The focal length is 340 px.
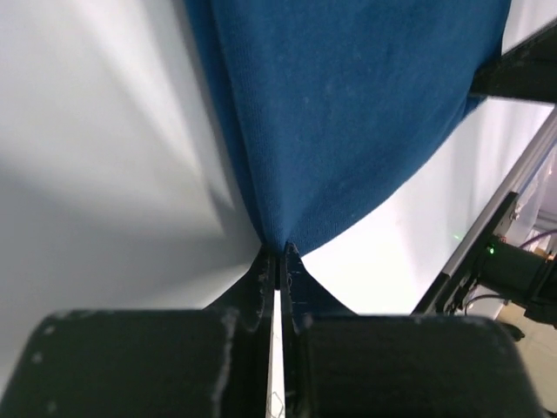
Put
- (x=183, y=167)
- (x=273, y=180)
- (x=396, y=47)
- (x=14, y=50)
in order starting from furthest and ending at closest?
(x=396, y=47)
(x=273, y=180)
(x=183, y=167)
(x=14, y=50)

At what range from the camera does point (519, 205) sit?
18.88 inches

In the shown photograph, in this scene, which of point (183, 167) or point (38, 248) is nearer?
point (38, 248)

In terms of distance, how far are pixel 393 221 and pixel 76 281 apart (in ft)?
0.636

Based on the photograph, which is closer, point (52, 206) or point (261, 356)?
point (261, 356)

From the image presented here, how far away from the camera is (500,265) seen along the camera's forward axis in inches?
15.83

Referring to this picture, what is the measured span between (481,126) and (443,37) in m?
0.141

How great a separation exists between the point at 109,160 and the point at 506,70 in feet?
0.812

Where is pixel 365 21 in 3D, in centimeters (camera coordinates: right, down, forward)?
(3.5, -7.6, 14.0)

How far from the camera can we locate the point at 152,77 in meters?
0.095

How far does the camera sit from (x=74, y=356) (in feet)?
0.106

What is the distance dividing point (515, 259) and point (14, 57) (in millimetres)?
475

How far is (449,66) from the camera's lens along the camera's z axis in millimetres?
199

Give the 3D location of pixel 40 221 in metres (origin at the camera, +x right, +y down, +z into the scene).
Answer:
(-0.062, 0.004, 0.088)

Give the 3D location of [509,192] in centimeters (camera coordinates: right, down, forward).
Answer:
(30.5, -1.7, 44.8)

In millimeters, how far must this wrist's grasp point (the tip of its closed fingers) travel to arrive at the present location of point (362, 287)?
114

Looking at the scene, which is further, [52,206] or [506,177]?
[506,177]

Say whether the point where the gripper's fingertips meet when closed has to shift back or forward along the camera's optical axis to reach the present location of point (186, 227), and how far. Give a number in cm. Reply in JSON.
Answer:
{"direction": "back", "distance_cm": 2.8}

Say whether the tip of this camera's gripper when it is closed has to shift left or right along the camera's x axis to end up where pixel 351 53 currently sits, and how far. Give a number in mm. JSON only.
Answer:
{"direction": "right", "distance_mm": 32}

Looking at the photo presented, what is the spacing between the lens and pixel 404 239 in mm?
260

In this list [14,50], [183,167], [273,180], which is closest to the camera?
[14,50]

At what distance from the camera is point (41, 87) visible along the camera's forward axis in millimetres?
78

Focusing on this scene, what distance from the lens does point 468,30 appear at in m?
0.198

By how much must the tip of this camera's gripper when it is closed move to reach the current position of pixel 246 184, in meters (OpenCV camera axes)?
(-0.011, -0.026, -0.019)

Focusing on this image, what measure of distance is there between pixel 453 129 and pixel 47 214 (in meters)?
0.240

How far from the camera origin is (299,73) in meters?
0.128
